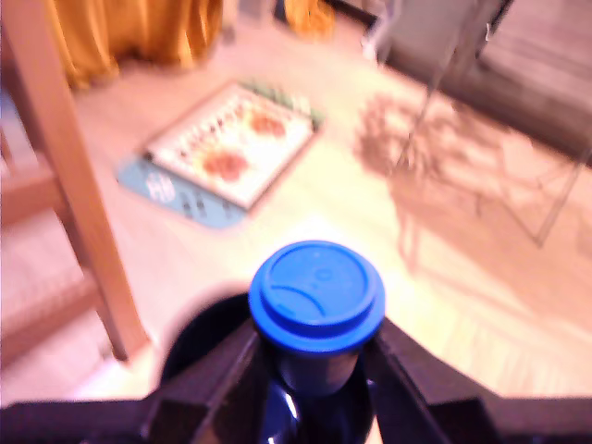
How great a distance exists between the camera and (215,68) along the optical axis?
1.749 m

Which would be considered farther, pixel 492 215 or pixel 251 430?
pixel 492 215

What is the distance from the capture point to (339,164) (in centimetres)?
151.1

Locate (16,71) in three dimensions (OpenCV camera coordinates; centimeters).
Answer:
(-18.0, -9.8, 26.6)

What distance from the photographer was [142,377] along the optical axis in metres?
0.237

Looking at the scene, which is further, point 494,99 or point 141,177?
point 494,99

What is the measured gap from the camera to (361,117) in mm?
1761

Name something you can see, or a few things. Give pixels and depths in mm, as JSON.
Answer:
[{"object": "blue capsule", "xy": [316, 297], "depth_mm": 102}]

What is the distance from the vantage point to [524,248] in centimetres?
141.9

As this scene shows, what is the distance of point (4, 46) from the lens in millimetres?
255

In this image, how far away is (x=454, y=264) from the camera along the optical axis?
4.266ft

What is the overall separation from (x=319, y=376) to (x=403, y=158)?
62.99 inches

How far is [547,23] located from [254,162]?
1032 millimetres

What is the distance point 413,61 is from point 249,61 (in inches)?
30.29

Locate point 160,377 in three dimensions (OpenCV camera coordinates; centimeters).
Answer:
(-4.8, 5.2, 14.4)

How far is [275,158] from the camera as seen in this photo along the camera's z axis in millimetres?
1445

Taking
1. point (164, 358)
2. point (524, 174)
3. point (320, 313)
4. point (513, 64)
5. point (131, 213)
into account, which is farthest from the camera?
point (524, 174)

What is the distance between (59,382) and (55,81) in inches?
30.30
